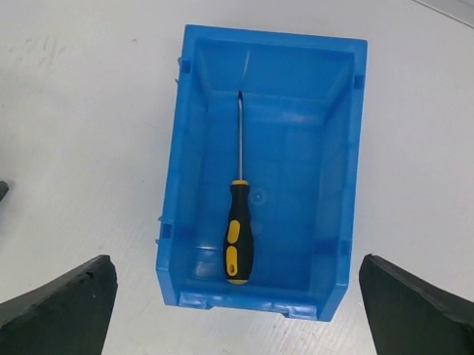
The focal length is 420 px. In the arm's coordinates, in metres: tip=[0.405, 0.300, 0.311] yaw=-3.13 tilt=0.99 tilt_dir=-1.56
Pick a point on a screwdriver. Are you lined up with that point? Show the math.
Screwdriver: pixel (240, 235)
Going straight down, the gripper lands at: (241, 259)
Offset right in the image ≈ -0.001 m
Offset up in the image ≈ 0.023 m
Image right, in the arm's axes = (cos(yaw), sin(yaw)) = (cos(-3.13), sin(-3.13)) = (-1.000, -0.012)
Image up, in the arm's axes = (-sin(yaw), cos(yaw)) = (0.012, -1.000)
Move = offset right * image right + offset up * image up = -0.001 * (-1.000, -0.012) + 0.023 * (0.012, -1.000) = (0.001, -0.023) m
Goal = tip + move = (0.405, 0.300) + (0.001, -0.023) = (0.406, 0.277) m
Length of the move = sqrt(0.001^2 + (-0.023)^2) = 0.023 m
Lined up (within 0.02 m)? 0.023 >= 0.02, so no
